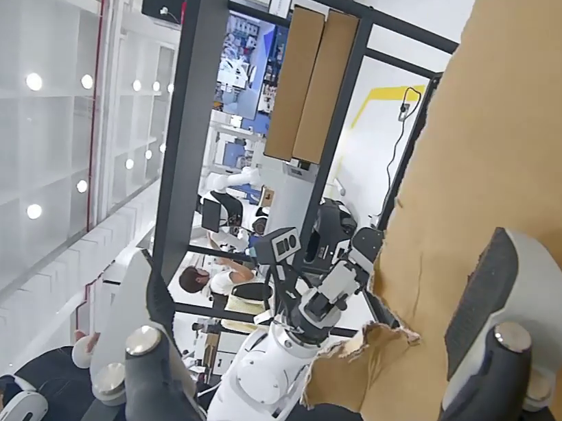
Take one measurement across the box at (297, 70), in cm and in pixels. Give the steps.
Physical span ≈ 31.8 cm
Edges: (279, 158), (310, 10)
Span in pixels = sqrt((310 - 279)^2 + (158 - 10)^2) = 151 px
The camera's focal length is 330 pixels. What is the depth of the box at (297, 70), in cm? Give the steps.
Depth = focal length * physical span / span in pixels = 330 * 31.8 / 151 = 69.5 cm
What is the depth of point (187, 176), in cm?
75.0
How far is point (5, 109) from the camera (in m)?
3.407
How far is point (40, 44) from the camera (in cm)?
362.1
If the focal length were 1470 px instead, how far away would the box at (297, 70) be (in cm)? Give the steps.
Depth = focal length * physical span / span in pixels = 1470 * 31.8 / 151 = 309.6 cm
